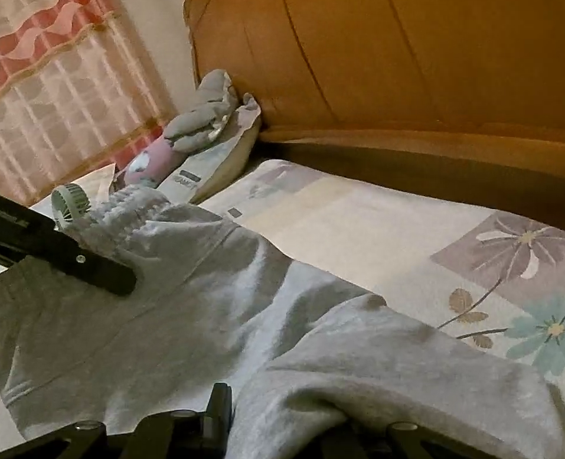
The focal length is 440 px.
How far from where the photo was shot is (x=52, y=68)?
214.8 centimetres

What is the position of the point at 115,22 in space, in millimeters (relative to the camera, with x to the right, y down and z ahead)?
(-915, -1219, 2188)

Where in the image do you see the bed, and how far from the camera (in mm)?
[378,219], 441 mm

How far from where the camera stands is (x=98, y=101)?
2273 millimetres

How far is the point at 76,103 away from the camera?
2238 mm

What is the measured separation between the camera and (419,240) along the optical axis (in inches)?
14.28

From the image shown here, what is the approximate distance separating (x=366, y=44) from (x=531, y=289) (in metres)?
0.320

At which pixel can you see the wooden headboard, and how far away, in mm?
(467,36), 298 mm

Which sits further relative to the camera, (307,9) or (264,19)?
(264,19)

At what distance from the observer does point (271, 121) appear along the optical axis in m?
0.943

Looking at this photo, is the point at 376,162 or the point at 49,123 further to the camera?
the point at 49,123

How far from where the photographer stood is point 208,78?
1.074 m

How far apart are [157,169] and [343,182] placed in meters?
0.587

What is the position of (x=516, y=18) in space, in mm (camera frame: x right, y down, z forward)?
(159, -148, 241)

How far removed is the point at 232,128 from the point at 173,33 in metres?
1.775

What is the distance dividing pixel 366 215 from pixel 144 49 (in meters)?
2.316

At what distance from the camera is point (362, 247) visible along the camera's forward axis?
0.403 meters

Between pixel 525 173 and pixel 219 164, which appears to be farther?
pixel 219 164

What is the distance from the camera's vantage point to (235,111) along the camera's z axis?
0.990 metres
